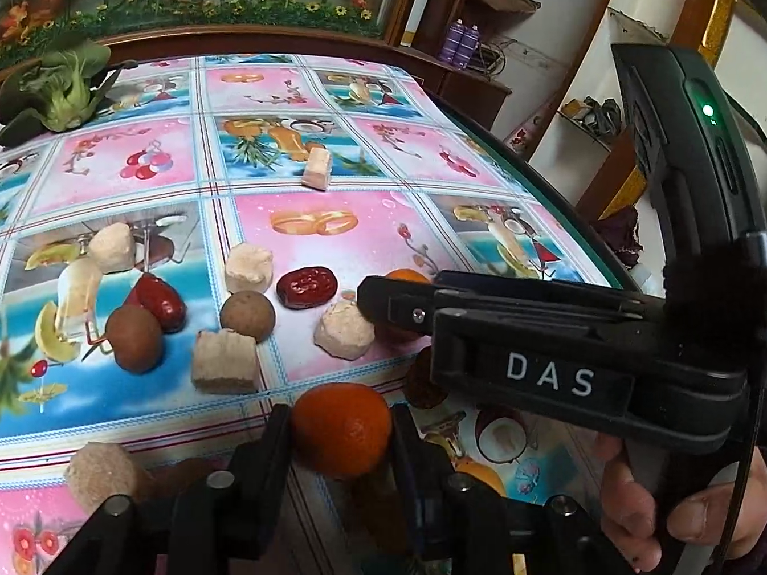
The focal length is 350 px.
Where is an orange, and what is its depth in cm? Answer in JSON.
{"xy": [340, 421], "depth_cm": 10.0}
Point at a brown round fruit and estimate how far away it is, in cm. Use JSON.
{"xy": [131, 331], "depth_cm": 11.1}
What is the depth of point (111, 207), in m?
0.17
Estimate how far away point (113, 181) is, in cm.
18.5
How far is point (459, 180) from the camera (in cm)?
28.7
